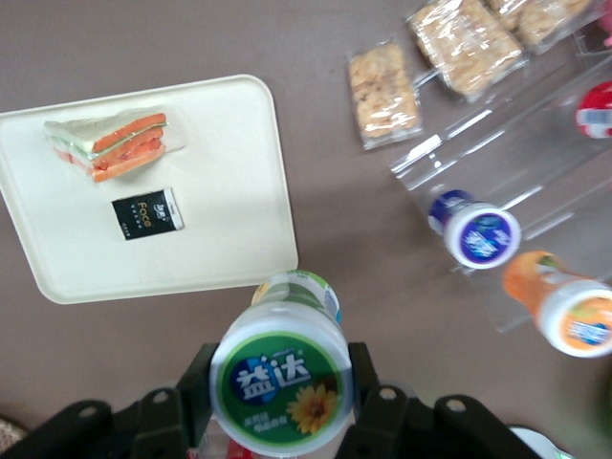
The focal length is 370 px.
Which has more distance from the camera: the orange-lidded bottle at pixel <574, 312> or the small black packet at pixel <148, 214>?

the small black packet

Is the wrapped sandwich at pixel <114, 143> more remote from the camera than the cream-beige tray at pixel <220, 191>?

no

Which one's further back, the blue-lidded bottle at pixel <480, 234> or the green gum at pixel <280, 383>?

the blue-lidded bottle

